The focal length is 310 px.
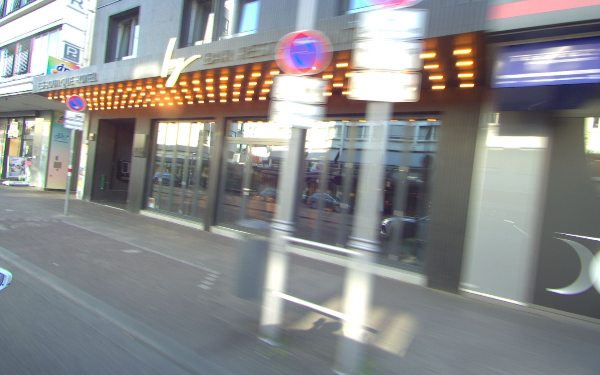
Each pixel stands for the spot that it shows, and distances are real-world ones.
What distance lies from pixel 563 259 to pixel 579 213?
666 mm

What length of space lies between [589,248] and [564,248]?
0.88 feet

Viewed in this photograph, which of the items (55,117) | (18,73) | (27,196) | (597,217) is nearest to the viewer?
(597,217)

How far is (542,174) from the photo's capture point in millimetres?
4685

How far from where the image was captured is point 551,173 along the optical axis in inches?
183

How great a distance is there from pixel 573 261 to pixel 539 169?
136cm

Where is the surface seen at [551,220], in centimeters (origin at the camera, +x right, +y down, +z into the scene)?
(374, 35, 461)

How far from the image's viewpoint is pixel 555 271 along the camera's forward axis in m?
4.57

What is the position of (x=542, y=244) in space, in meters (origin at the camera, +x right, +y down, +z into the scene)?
(3.64, 0.71, 4.65)

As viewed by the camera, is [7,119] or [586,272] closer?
[586,272]

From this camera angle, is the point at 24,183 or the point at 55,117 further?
the point at 24,183

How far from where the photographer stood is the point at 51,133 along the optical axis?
13.6m

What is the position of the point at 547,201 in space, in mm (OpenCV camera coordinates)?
(3720, 81, 4651)

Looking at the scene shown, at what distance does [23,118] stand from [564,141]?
67.5ft

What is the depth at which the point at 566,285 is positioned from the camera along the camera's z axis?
14.7 feet

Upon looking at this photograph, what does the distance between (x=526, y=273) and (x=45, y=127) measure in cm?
1785

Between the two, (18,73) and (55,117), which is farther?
(18,73)

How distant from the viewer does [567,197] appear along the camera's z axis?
14.9 feet

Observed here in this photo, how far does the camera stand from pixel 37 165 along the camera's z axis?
1382 cm

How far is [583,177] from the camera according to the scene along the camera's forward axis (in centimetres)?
443

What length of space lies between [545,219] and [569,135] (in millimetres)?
1240

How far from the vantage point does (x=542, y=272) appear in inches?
182

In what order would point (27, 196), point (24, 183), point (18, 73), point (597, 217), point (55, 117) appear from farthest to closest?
point (18, 73) > point (24, 183) > point (55, 117) > point (27, 196) > point (597, 217)
